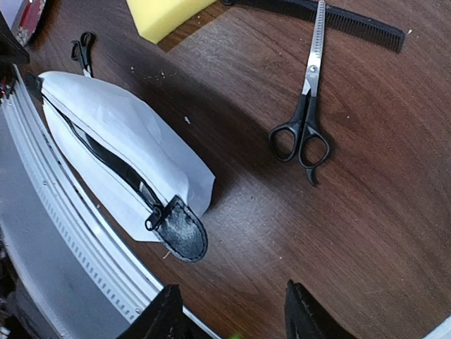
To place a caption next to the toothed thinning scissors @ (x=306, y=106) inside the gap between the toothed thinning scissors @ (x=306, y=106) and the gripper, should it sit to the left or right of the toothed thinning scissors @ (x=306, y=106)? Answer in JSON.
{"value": "left"}
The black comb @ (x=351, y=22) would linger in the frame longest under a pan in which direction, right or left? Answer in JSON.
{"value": "right"}
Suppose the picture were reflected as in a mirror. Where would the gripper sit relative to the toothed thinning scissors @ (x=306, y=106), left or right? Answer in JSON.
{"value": "right"}
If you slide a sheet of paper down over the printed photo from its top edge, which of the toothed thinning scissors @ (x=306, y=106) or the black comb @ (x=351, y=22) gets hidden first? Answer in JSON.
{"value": "the black comb"}
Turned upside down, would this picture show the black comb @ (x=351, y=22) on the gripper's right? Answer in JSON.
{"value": "no"}
